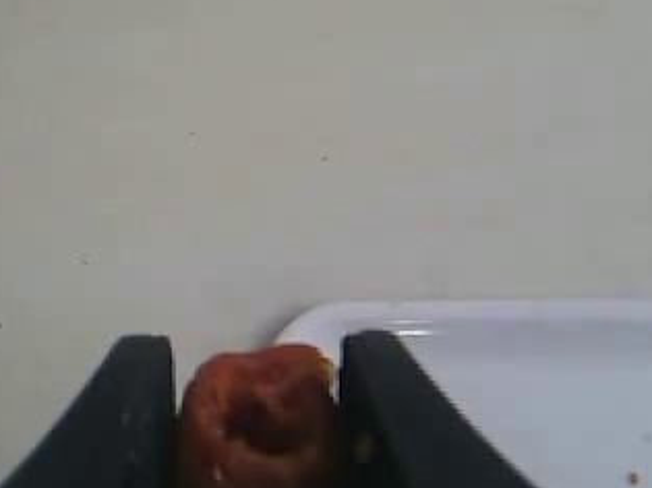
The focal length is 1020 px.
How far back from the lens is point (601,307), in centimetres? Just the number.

33.6

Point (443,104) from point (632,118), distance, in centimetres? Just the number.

7.0

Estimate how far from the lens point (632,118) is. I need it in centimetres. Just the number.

35.9

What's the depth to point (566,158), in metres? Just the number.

0.366

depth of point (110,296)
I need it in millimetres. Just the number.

441

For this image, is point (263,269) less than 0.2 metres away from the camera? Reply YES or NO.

NO

